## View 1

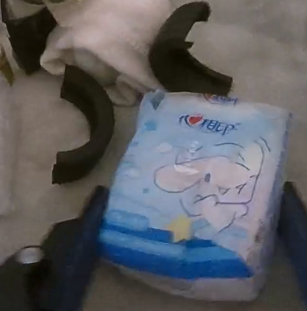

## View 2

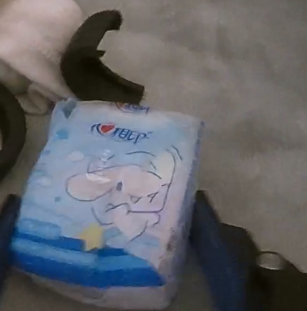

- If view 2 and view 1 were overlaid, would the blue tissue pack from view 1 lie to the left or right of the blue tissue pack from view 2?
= right
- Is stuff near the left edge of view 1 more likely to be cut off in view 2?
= yes
